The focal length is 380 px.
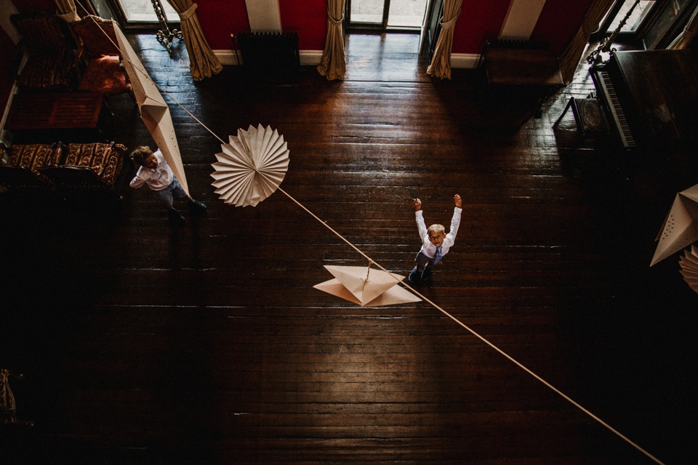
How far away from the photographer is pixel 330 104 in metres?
6.07

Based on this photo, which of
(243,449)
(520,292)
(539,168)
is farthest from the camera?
(539,168)

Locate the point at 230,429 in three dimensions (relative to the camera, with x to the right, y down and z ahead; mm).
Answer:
(-1254, 2082, 4039)

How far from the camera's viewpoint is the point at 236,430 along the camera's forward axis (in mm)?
4039

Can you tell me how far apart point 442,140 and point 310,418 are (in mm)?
4201

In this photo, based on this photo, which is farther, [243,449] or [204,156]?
[204,156]

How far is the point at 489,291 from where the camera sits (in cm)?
475

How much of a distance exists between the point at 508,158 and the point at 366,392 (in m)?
3.87

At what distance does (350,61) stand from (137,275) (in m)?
4.72

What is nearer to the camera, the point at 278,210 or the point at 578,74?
the point at 278,210

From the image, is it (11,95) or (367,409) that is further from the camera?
(11,95)

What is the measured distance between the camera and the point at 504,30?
5.83m

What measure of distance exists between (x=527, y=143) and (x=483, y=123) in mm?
720

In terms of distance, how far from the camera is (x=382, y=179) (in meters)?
5.45

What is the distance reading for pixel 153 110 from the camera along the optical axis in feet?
9.07

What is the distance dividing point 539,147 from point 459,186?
1.51 metres

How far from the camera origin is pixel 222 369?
4.30m

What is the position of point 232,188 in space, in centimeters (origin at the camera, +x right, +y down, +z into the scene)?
(-79, -30, 258)

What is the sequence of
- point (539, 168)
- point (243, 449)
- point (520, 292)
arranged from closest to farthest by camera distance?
point (243, 449) → point (520, 292) → point (539, 168)

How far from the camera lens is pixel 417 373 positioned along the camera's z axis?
171 inches

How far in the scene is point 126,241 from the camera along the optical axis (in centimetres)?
494

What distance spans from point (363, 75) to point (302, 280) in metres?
3.70

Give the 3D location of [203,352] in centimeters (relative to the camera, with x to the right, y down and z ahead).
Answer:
(-166, 138, 438)
